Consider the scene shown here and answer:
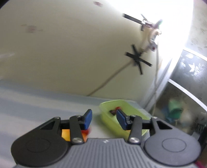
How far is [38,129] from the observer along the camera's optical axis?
0.202 ft

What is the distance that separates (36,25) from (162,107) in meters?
0.799

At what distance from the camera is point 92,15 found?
0.274m

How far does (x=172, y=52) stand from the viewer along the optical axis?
1.701ft

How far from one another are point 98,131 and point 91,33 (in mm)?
332

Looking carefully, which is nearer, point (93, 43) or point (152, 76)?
point (93, 43)

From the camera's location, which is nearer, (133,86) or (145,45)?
(145,45)

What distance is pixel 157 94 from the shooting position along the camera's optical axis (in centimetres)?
60.5

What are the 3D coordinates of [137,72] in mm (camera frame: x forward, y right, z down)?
(508, 188, -67)

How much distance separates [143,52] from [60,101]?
44.0cm

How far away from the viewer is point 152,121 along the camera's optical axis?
0.082 meters

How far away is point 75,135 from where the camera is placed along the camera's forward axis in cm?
6.3

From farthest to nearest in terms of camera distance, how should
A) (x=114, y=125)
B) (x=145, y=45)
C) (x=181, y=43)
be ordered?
(x=181, y=43)
(x=145, y=45)
(x=114, y=125)

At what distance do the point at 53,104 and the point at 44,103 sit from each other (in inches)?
1.42

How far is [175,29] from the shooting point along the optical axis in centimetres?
46.1

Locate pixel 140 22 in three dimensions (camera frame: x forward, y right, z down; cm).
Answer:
(34.9, 16.6, -28.5)

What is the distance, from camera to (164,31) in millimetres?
436
